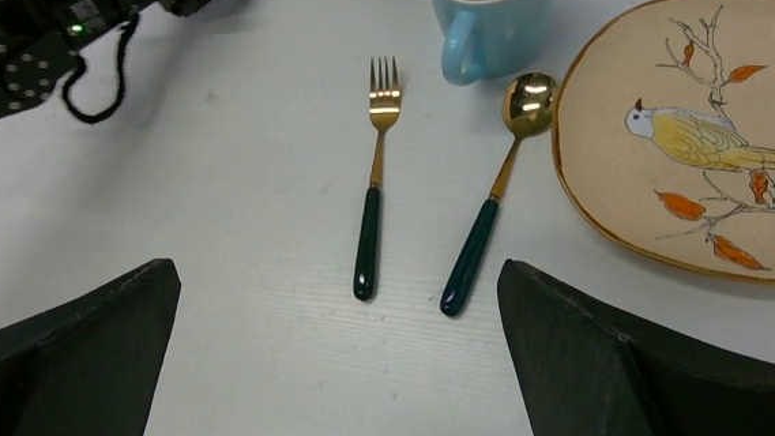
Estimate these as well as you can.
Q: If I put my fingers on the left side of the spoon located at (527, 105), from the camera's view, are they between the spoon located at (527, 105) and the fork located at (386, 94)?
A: yes
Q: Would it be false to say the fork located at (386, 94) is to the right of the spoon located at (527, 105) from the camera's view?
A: yes
